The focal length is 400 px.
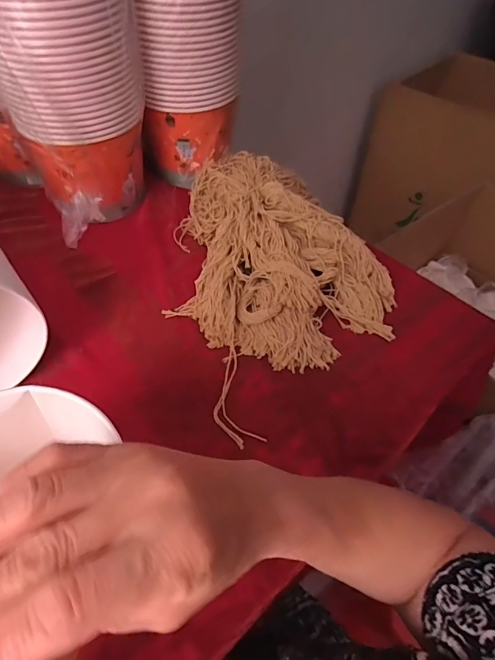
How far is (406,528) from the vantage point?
0.289m

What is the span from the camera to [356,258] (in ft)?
1.699

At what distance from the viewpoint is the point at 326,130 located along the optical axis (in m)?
1.638

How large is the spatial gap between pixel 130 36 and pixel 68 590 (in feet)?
1.881

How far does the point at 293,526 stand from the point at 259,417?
205 mm

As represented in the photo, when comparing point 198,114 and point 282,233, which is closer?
point 282,233

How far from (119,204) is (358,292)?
0.377m

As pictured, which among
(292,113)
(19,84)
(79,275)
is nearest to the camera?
(19,84)

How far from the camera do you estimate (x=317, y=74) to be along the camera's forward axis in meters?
1.535

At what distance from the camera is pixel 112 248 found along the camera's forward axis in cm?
57.5

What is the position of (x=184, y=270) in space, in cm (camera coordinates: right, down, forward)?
(-8.8, -8.2, 56.1)

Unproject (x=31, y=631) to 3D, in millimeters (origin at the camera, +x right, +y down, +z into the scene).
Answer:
(-66, 92, 124)

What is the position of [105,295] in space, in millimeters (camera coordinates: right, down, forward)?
(-186, -46, 528)

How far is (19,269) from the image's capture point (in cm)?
54.2

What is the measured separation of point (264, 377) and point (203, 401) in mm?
73

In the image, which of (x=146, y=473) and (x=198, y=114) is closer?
(x=146, y=473)

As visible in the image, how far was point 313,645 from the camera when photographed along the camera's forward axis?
0.456 metres

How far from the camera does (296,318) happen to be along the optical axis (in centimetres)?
47.7

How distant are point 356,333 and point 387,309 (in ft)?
0.199

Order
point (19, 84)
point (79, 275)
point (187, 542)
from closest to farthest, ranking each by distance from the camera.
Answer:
point (187, 542) → point (19, 84) → point (79, 275)

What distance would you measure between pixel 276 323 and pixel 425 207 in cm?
125.2

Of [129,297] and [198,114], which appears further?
[198,114]

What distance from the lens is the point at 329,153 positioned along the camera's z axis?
1689mm
